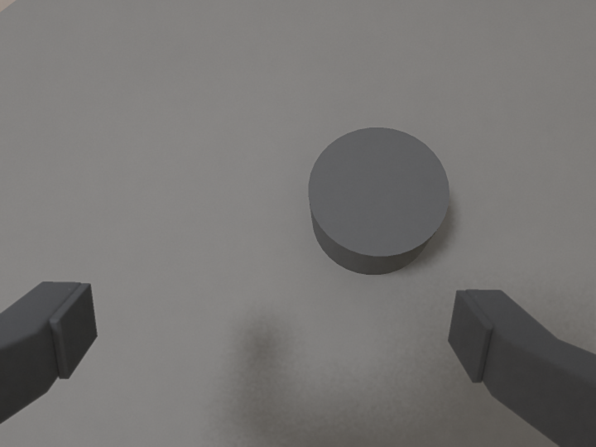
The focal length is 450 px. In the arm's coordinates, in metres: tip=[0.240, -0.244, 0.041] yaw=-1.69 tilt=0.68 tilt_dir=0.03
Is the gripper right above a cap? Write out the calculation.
Cap: at (377, 199)
Spot straight below the gripper: (301, 341)
Error right in the picture: about 0.029 m
Error up in the picture: about 0.049 m
Picture right, in the arm's axes = (cos(yaw), sin(yaw)) = (cos(-1.69), sin(-1.69)) = (-0.119, -0.993)
Picture up, in the arm's axes = (-sin(yaw), cos(yaw)) = (0.993, -0.119)
Move = error right * picture right + error up * picture up = 0.029 * (-0.119, -0.993) + 0.049 * (0.993, -0.119) = (0.045, -0.035) m
New position = tip + move = (0.240, -0.244) + (0.045, -0.035) = (0.285, -0.279) m
Distance to move = sqrt(0.045^2 + (-0.035)^2) = 0.057 m
Lined up (within 0.02 m)? 0.057 >= 0.02, so no
